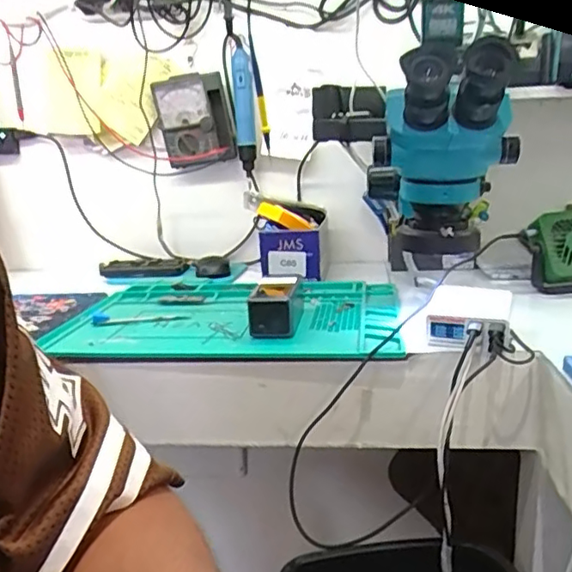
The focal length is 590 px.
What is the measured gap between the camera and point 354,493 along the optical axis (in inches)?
47.80

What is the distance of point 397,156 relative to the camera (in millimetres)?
610

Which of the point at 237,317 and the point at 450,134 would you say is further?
the point at 237,317

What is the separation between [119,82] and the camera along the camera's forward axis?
3.073 ft

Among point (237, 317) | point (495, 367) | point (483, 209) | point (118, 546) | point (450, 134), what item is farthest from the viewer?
point (483, 209)

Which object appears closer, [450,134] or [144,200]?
[450,134]

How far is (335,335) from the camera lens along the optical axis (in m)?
0.703

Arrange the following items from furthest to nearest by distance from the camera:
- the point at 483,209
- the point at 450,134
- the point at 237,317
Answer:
the point at 483,209
the point at 237,317
the point at 450,134

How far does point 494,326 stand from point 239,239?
0.524m

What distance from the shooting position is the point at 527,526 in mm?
693

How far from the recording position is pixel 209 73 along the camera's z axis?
36.05 inches

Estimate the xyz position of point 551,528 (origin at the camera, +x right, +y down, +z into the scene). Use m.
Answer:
(0.285, 0.260, 0.634)

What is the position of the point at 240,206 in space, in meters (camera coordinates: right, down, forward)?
(-0.078, -0.134, 1.002)

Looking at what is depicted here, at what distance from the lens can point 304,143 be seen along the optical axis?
0.925 meters

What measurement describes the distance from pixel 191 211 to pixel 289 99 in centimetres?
25.3

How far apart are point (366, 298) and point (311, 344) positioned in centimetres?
18.7

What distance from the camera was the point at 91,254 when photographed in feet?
3.374

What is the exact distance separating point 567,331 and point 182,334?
529 millimetres

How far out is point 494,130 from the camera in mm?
562

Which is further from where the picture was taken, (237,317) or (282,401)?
(237,317)

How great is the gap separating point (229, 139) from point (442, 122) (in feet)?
1.608

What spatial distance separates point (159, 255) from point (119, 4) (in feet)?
1.331

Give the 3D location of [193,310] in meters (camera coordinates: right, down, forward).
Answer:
(-0.128, 0.034, 0.819)
